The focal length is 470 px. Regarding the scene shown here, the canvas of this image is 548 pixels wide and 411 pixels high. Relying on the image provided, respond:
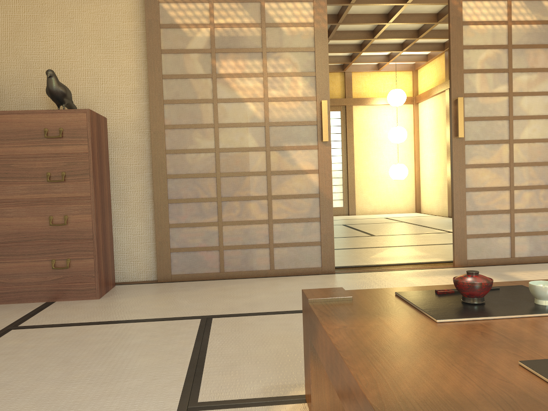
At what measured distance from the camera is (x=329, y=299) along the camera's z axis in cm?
136

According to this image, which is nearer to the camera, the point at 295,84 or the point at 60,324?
the point at 60,324

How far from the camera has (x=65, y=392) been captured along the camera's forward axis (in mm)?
1619

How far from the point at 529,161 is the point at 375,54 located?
5.70 meters

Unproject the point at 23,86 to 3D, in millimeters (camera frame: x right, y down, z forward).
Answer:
(-1823, -868, 3458)

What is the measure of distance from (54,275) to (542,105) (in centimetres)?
372

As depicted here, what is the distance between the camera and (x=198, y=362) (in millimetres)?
1847

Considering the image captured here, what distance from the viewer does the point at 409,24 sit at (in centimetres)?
719

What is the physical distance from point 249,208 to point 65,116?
1.38 m

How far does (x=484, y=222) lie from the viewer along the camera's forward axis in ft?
12.0

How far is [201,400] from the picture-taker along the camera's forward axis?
4.98 feet

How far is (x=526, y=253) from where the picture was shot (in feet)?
12.2

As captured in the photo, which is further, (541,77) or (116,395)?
(541,77)

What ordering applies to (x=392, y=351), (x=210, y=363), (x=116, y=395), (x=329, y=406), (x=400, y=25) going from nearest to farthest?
(x=392, y=351)
(x=329, y=406)
(x=116, y=395)
(x=210, y=363)
(x=400, y=25)

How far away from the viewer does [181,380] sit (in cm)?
168

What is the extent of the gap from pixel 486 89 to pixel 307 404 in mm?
3050

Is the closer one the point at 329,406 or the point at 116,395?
the point at 329,406

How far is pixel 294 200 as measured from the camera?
3549mm

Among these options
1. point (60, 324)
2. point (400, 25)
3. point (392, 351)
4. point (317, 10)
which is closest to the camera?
point (392, 351)

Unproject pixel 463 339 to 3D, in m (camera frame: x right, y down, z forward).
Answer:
(0.40, 0.28, 1.00)

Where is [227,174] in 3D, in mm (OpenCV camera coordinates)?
(-341, -231, 3496)

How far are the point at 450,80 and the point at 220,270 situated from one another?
2252 mm

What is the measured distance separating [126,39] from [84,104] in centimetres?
57
